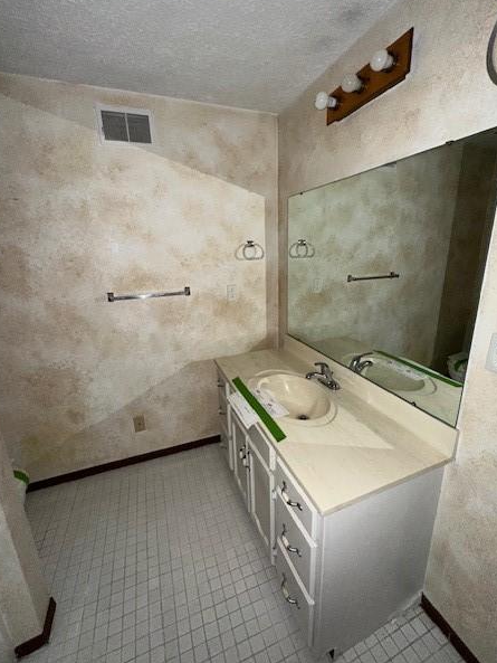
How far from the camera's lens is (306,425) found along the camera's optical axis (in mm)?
1260

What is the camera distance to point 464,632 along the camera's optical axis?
1114 mm

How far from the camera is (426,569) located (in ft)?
4.06

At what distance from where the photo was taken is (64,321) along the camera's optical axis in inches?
69.8

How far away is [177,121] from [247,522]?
2.46m

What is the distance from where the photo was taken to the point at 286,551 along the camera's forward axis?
46.8 inches

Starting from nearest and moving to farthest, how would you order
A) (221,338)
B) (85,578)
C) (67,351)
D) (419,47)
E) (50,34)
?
(419,47) → (50,34) → (85,578) → (67,351) → (221,338)

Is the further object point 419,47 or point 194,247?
point 194,247

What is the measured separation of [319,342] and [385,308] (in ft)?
1.72

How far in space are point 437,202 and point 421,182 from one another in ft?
0.34

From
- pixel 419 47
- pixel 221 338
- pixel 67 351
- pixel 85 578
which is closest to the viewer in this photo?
pixel 419 47

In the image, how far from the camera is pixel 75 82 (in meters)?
1.50

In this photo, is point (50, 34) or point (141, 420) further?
point (141, 420)

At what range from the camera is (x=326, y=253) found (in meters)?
1.75

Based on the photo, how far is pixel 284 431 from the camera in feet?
4.03

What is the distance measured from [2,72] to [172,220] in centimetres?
102

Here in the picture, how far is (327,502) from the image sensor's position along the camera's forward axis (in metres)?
0.88

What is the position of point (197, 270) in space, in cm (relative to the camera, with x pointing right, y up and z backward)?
(-35, 43, -197)

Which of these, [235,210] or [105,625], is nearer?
[105,625]

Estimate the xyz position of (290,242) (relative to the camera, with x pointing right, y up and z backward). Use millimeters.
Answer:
(306, 641, -1997)

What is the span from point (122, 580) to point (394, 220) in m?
2.18

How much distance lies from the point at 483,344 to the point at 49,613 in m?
2.05

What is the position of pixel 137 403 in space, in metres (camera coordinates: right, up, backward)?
(-0.79, -0.51, -2.07)
